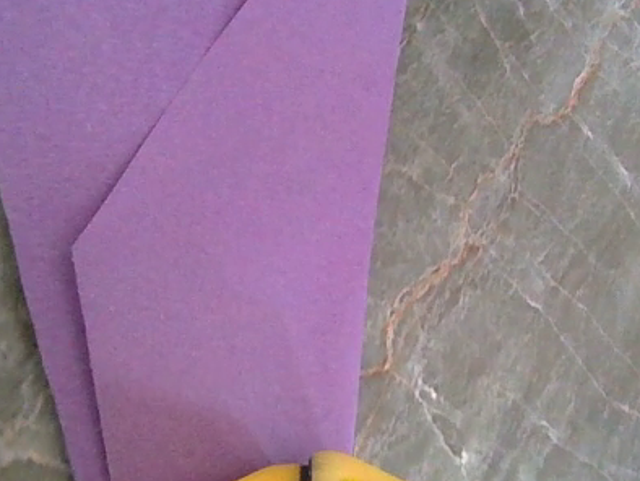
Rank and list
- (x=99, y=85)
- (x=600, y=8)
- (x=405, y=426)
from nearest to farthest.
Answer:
(x=99, y=85) < (x=405, y=426) < (x=600, y=8)

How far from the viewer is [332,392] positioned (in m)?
0.10

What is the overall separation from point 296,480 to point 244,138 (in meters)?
0.05

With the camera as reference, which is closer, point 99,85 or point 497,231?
point 99,85

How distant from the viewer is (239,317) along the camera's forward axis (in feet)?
0.29

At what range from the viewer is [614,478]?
0.437ft

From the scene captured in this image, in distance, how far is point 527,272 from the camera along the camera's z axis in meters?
0.13

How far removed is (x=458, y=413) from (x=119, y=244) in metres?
0.07

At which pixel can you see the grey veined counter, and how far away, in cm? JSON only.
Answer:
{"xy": [608, 190], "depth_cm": 14.5}

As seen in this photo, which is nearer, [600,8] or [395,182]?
[395,182]

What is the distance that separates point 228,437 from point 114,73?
5.1 centimetres

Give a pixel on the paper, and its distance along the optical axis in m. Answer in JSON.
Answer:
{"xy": [218, 190], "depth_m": 0.089}

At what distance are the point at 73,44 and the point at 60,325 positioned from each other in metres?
0.04

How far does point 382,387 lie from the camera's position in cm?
10.6

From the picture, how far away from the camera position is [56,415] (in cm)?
7.9

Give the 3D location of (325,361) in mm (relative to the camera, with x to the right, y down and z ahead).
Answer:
(1, 18, 97)

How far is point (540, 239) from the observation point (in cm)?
13.1

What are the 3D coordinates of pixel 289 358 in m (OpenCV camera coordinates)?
(-0.004, 0.017, 0.094)

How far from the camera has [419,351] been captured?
11.1 cm
